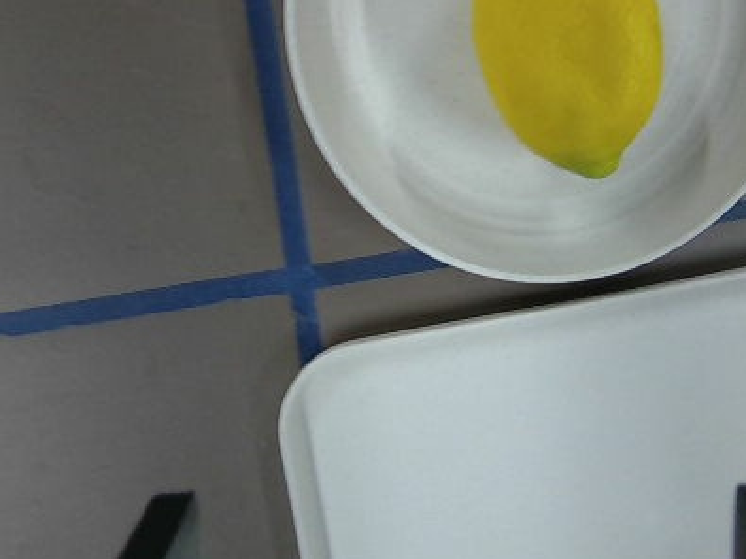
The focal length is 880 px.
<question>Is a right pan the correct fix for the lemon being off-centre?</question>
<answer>Yes</answer>
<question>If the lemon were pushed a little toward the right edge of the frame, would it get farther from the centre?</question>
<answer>Yes</answer>
